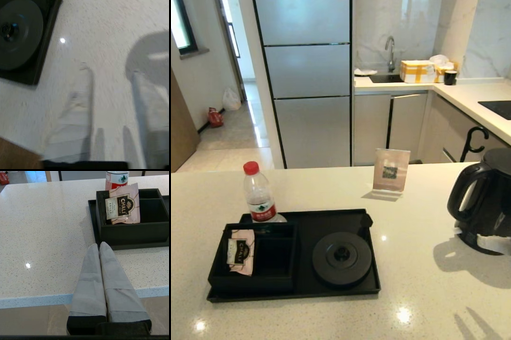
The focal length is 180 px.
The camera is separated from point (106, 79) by 10.5 inches.
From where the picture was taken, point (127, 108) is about 9.6 inches away.
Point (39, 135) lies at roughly 12.0 inches from the camera.
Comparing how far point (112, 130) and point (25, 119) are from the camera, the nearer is point (112, 130).
